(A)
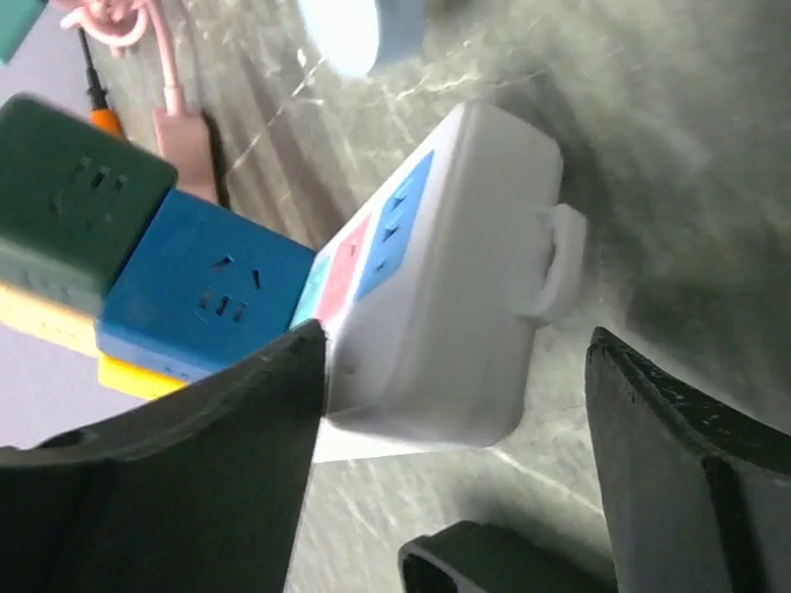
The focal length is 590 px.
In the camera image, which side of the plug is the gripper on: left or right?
right
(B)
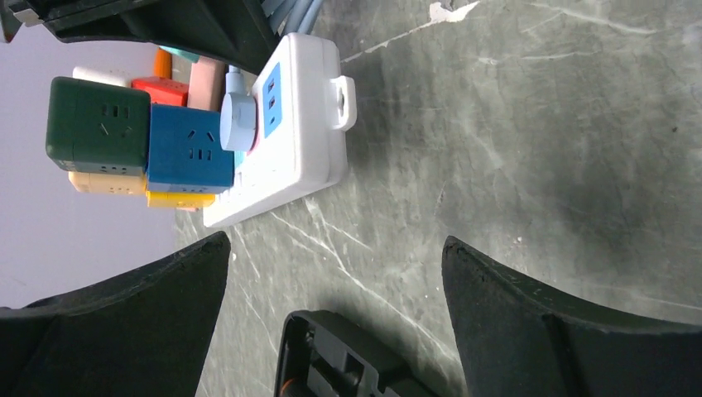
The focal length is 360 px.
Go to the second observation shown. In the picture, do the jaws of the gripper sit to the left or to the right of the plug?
right
